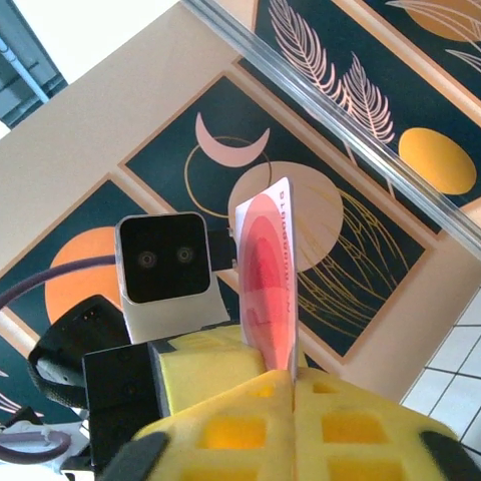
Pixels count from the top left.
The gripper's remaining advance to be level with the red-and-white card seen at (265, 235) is 27 millimetres.
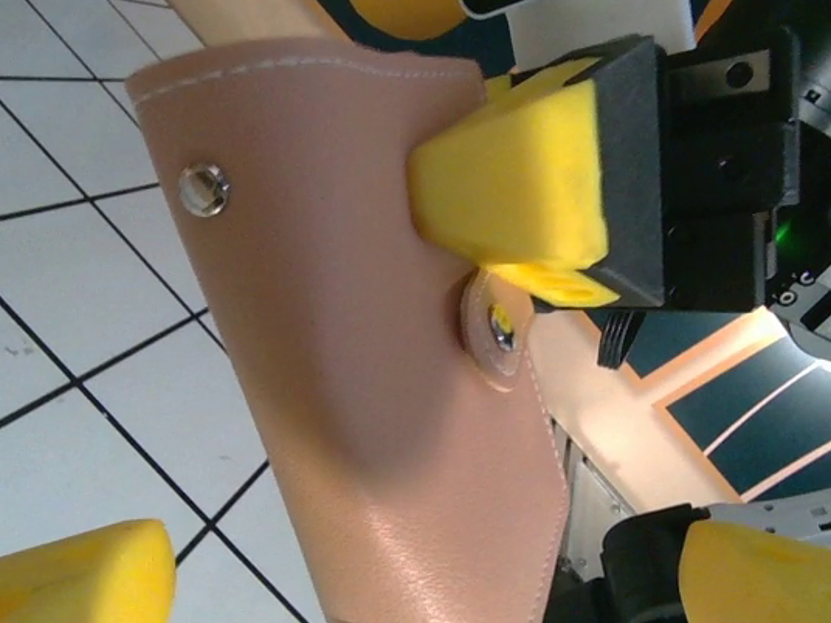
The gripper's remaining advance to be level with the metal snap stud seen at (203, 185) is 8 millimetres.
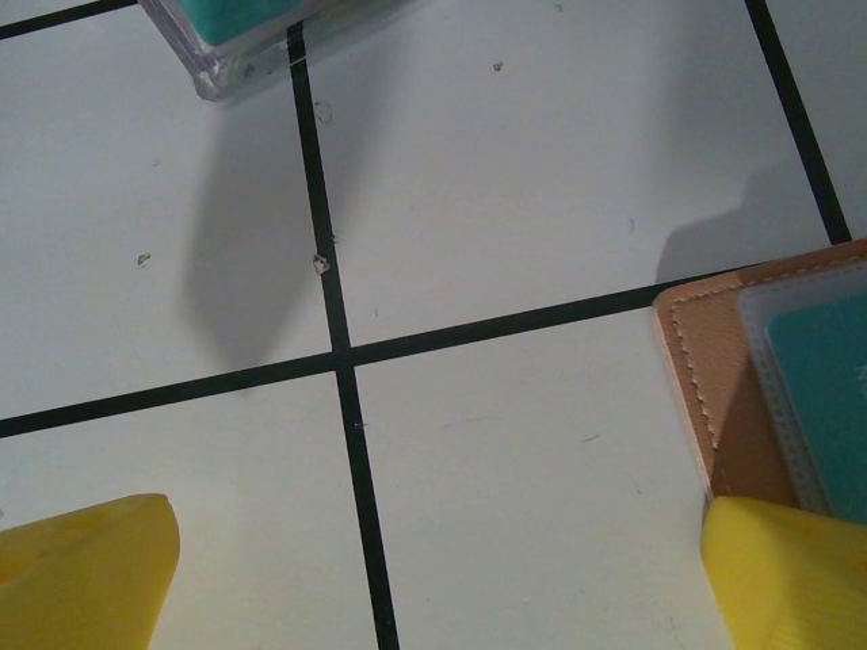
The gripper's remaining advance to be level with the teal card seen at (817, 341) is 17 millimetres.
